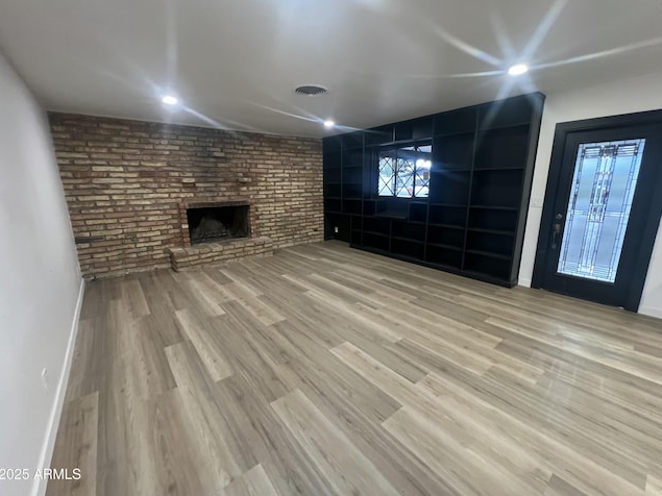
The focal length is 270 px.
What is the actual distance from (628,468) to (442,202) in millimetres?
3336

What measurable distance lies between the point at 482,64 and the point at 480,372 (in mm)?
2464

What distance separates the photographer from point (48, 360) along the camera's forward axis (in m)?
1.67

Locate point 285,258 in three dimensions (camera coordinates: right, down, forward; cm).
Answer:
(-82, 19, 491)

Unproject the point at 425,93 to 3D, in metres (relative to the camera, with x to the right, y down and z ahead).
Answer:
(1.04, -1.71, 3.01)

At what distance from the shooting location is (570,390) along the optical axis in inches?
71.3

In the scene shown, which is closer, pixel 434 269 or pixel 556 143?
pixel 556 143

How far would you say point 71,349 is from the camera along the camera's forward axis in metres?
2.20

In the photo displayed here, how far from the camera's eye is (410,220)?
181 inches

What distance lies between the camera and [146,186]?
411 centimetres

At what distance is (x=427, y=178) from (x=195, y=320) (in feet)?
12.3

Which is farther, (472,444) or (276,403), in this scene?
(276,403)

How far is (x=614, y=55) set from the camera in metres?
2.15

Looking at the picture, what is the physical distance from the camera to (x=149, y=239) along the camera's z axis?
4.24m

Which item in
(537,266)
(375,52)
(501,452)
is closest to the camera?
(501,452)

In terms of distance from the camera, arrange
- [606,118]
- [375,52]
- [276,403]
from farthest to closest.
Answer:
[606,118] > [375,52] > [276,403]

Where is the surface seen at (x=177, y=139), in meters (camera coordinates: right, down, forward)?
(-2.39, -1.70, 4.27)

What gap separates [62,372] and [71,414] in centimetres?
39

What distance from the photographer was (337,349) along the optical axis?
2258mm

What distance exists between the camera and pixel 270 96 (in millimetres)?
3058

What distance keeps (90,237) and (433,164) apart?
5006mm

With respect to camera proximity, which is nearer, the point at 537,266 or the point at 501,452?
the point at 501,452

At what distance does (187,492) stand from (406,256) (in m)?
4.12
